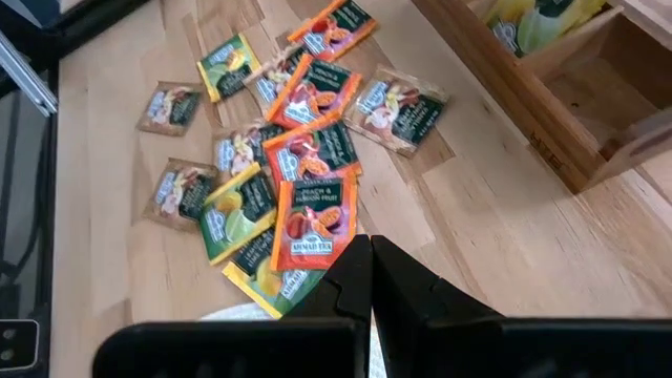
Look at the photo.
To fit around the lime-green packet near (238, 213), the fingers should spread 8 cm.
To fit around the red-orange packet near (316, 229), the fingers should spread 6 cm.
